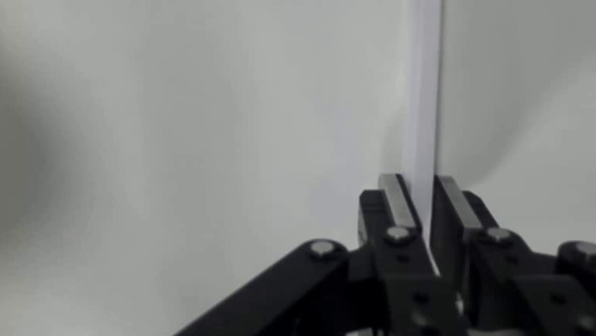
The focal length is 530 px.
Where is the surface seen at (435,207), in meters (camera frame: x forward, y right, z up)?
(0.160, 0.042, -0.012)

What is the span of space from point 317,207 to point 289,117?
0.103 feet

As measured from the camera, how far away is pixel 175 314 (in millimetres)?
186

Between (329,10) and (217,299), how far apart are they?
10.3 cm

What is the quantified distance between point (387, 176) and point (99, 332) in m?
0.114

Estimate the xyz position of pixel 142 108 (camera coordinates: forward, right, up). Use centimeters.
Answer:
(16.2, -4.8, 1.8)

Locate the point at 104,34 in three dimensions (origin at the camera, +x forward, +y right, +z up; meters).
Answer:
(0.155, -0.057, 0.039)

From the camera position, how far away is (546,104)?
0.527 feet

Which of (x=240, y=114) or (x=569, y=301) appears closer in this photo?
(x=569, y=301)

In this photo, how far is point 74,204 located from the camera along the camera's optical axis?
6.80 inches

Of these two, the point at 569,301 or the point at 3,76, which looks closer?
the point at 569,301

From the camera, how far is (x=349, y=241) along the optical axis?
176 millimetres

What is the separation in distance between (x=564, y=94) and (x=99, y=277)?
0.163 metres

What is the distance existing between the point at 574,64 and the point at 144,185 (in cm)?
13.9

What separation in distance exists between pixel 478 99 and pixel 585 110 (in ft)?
0.112

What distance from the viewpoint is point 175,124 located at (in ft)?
0.537

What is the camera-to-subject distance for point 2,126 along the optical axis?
0.164 metres

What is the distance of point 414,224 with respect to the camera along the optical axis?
13.2cm

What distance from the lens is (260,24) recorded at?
153 mm

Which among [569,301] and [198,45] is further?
[198,45]

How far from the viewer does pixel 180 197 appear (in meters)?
0.172
